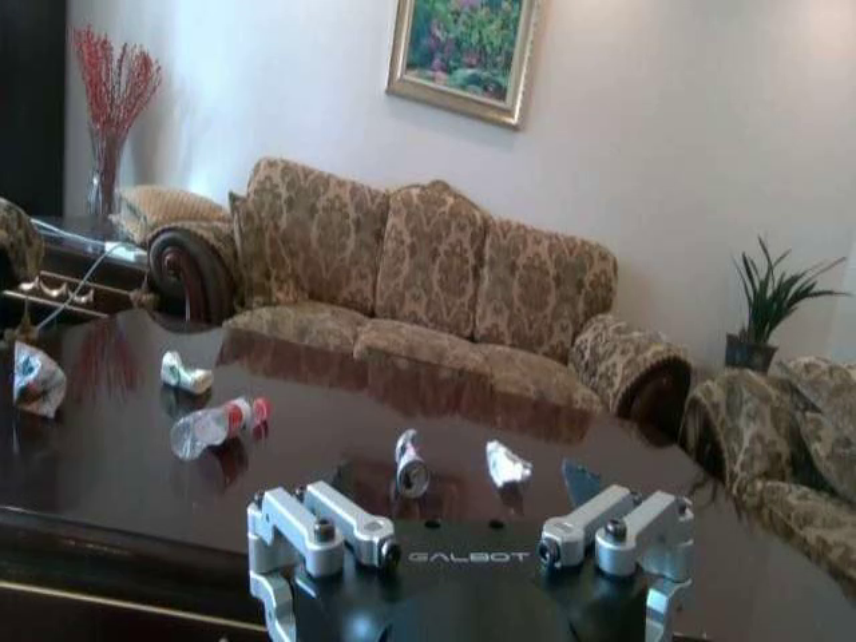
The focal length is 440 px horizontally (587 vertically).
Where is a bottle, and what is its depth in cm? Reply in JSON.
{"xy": [209, 427], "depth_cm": 71.0}
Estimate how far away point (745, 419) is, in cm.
154.3
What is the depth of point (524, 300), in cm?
234.7
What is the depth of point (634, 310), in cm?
271.1
